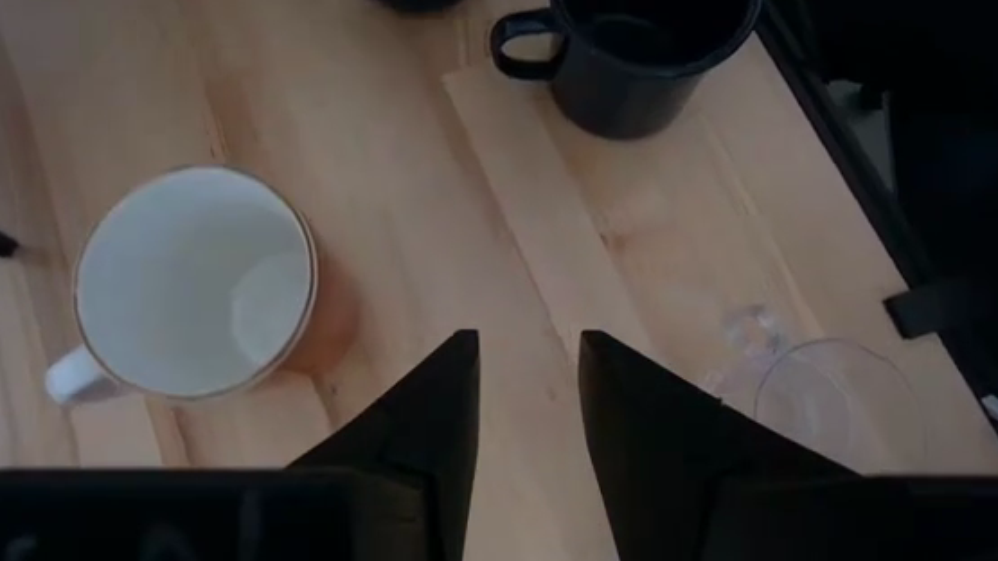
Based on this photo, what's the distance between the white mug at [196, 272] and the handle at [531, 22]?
20.1 cm.
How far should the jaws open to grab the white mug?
9.3 cm.
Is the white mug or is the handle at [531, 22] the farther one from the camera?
The handle.
